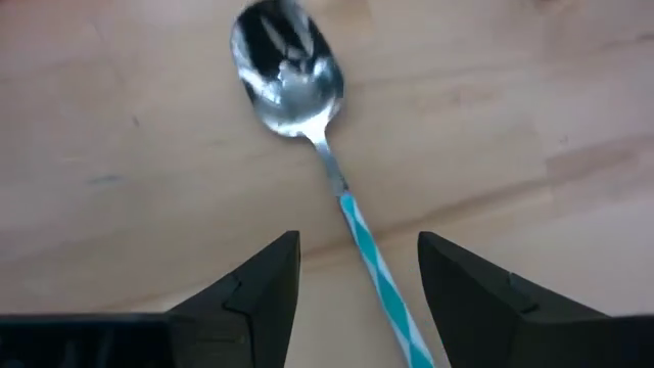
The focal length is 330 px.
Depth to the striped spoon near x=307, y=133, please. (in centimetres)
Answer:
Approx. 12.7 cm.
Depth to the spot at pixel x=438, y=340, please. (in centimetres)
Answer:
Approx. 12.9 cm.
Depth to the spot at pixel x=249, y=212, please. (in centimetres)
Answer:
Approx. 13.3 cm.
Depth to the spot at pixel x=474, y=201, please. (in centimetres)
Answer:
Approx. 12.6 cm.
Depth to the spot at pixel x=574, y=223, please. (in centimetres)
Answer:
Approx. 12.4 cm.
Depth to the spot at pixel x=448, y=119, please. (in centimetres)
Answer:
Approx. 12.6 cm.
